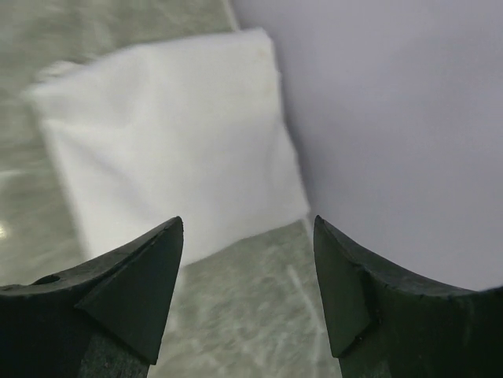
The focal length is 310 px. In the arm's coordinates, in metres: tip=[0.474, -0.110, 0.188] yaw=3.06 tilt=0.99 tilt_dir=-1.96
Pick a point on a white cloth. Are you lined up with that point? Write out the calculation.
White cloth: at (163, 130)
Where the gripper would land if lowered straight down: (186, 214)
Offset right in the picture ~ -0.022 m
Offset up in the picture ~ 0.076 m
Picture right, in the arm's axes = (cos(yaw), sin(yaw)) = (cos(3.06), sin(3.06)) = (-0.997, 0.082)
Picture up, in the arm's axes = (-sin(yaw), cos(yaw)) = (-0.082, -0.997)
Move = offset right * picture right + offset up * picture up = -0.022 * (-0.997, 0.082) + 0.076 * (-0.082, -0.997) = (0.016, -0.078) m
Target = tip + move = (0.474, -0.110) + (0.016, -0.078) = (0.490, -0.188) m
Distance to move = sqrt(0.016**2 + (-0.078)**2) = 0.080 m
Lined up (within 0.02 m)? 0.080 >= 0.02, so no
